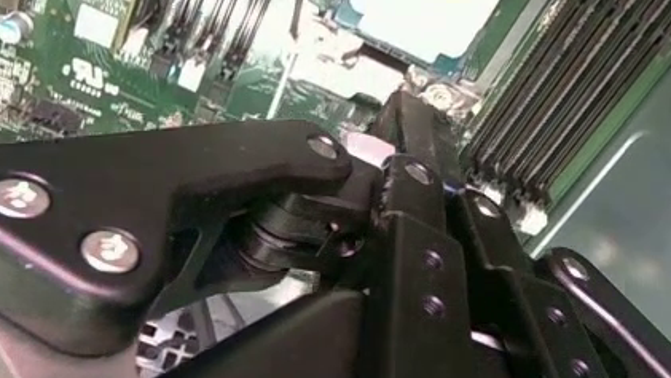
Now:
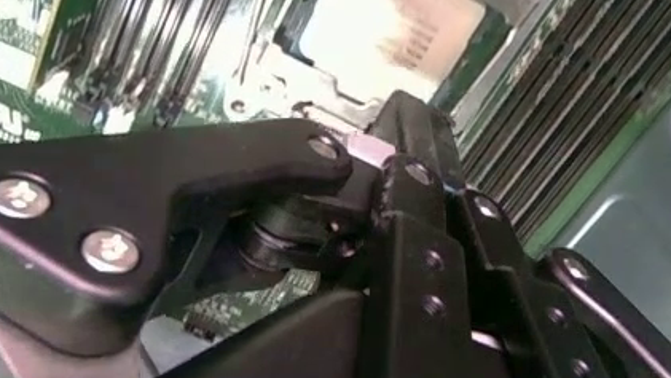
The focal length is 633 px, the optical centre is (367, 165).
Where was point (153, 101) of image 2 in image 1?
[219, 54]
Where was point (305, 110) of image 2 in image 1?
[353, 60]
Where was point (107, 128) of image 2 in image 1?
[181, 79]
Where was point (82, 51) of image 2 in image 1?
[157, 11]
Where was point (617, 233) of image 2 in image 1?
[639, 166]
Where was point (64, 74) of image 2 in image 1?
[144, 30]
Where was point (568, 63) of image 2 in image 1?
[593, 10]
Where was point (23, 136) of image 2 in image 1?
[103, 89]
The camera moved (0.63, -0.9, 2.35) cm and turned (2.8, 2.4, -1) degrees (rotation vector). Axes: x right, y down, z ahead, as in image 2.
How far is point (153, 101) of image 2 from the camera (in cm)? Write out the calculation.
Match in image 1: (219, 54)
Lens distortion: small
With the camera's turn undone = (219, 54) rotated by (-2.8, -2.4, 1) degrees = (194, 82)
Shift in x = 194 - 153 = 41 px
Pixels from centre = 194 - 367 = -173 px
Depth = (focal length · move right - pixels from centre · move ahead) / shift = (633 · 0.63 - (-173) · 2.35) / 41 = (398.79 - (-406.55)) / 41 = 805.34 / 41 = 19.6 cm
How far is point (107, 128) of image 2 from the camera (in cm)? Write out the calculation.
Match in image 1: (181, 79)
Lens distortion: small
With the camera's turn undone = (181, 79) rotated by (-2.8, -2.4, 1) degrees = (154, 106)
Shift in x = 154 - 107 = 47 px
Pixels from centre = 154 - 367 = -213 px
Depth = (focal length · move right - pixels from centre · move ahead) / shift = (633 · 0.63 - (-213) · 2.35) / 47 = (398.79 - (-500.55)) / 47 = 899.34 / 47 = 19.1 cm
